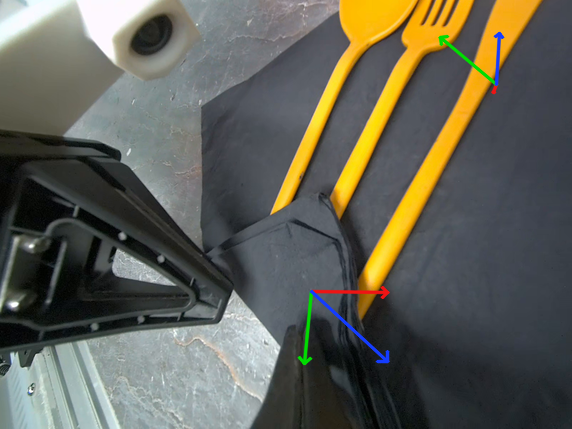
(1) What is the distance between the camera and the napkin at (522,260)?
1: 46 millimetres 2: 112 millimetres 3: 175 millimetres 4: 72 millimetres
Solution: 4
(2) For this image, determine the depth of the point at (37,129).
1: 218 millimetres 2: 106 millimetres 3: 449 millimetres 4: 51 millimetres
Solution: 2
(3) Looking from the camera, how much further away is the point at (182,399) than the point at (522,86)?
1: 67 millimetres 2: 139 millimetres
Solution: 1
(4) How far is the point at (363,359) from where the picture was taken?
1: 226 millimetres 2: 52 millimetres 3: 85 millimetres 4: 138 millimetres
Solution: 3
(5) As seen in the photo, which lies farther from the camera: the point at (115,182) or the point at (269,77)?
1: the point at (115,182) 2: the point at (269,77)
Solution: 2
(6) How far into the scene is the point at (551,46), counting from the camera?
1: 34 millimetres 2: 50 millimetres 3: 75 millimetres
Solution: 3
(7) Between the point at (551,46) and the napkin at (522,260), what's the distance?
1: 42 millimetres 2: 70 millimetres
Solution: 2
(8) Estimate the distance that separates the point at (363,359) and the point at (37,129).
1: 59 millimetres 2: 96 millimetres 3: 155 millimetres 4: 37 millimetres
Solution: 3
